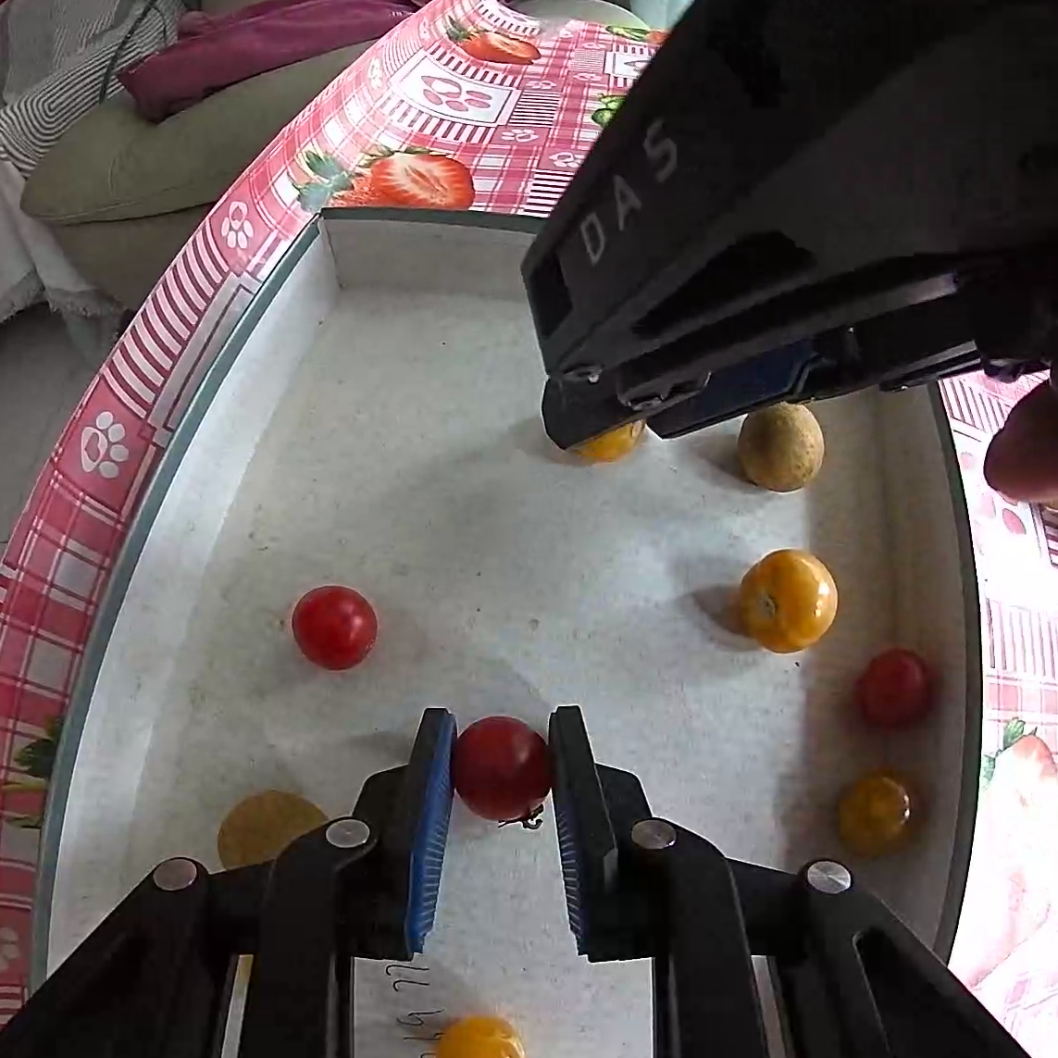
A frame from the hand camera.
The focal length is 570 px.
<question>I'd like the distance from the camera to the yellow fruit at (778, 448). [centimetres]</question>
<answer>Its depth is about 14 cm.</answer>
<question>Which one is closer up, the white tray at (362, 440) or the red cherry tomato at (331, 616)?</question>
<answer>Looks like the red cherry tomato.</answer>
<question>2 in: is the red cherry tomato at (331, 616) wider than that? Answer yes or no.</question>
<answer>no</answer>
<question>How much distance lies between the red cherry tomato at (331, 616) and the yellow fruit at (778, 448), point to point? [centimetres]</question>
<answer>roughly 12 cm</answer>
